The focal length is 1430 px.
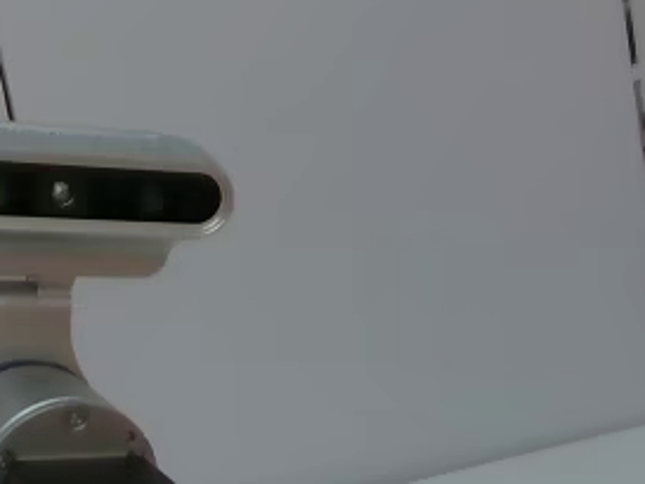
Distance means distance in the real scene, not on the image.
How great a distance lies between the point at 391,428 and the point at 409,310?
78 mm

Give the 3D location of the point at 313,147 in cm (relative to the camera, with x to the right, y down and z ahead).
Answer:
(-0.6, -5.9, 90.3)

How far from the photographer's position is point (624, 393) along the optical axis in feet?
3.209

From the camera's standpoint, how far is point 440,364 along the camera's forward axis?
3.080 ft

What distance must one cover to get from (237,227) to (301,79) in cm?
10.0

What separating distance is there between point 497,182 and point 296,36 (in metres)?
0.164

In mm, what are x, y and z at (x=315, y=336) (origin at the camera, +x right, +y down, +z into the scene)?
(-4, 60, 913)

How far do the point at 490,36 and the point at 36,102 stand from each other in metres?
0.292

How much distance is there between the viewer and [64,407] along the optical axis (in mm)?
406

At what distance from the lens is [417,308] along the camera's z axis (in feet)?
3.056

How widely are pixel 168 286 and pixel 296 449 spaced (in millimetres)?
136

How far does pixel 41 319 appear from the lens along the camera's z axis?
43.3 centimetres

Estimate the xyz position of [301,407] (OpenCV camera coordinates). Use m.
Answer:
(-0.013, 0.106, 0.913)

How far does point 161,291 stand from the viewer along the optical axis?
881 millimetres

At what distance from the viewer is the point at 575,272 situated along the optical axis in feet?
3.156

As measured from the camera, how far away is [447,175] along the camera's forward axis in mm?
931

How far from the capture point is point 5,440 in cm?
39.8

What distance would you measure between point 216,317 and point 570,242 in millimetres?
243
